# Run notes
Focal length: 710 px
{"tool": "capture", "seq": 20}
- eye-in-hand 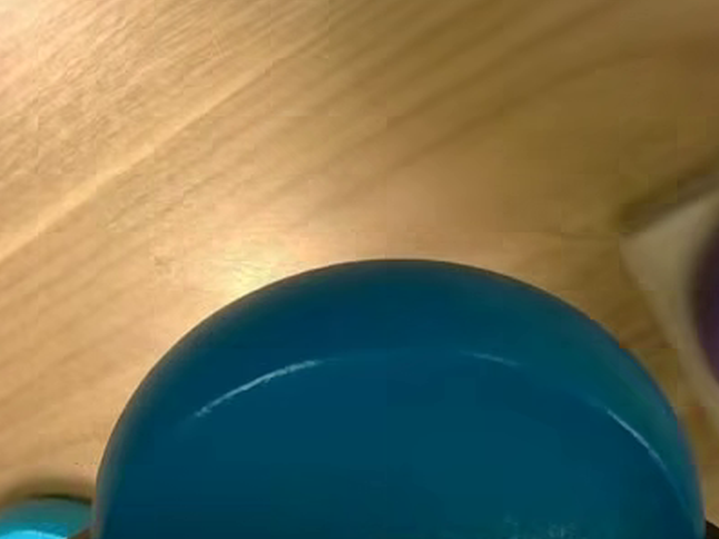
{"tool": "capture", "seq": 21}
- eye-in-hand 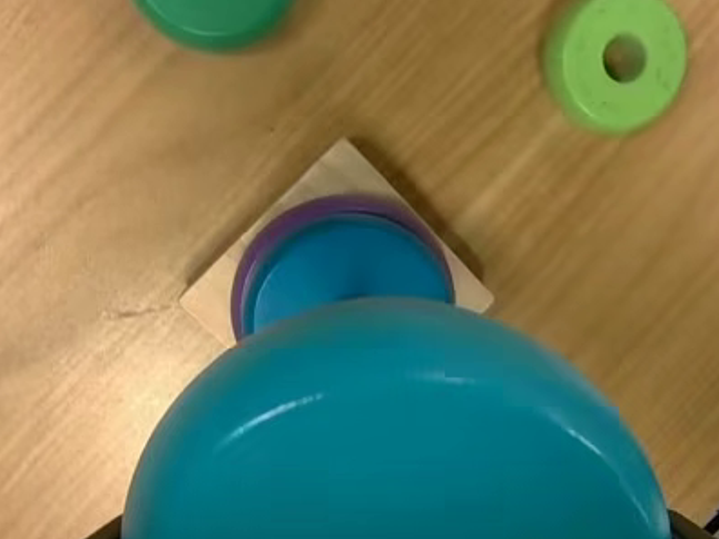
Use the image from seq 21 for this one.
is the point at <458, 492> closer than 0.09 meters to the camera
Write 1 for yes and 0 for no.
1
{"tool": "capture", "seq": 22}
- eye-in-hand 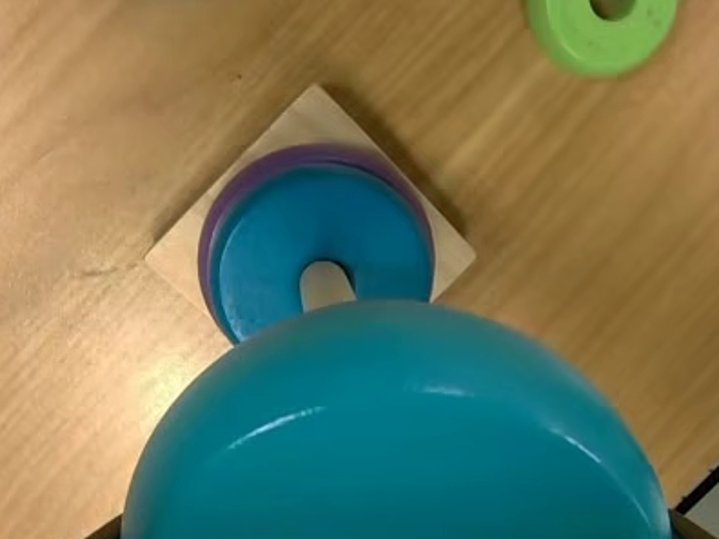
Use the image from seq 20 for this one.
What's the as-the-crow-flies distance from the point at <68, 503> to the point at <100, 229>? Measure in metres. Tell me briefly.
~0.097 meters
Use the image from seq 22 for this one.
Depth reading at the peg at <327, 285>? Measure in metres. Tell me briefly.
Somewhere near 0.198 meters.
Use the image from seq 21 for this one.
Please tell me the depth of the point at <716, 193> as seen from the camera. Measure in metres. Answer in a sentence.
The point at <716, 193> sits about 0.292 meters away.
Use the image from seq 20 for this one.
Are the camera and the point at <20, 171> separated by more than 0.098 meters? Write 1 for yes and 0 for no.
1
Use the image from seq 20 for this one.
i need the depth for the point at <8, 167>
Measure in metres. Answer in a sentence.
It's 0.218 meters away.
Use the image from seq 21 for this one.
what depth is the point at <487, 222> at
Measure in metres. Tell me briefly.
0.283 meters.
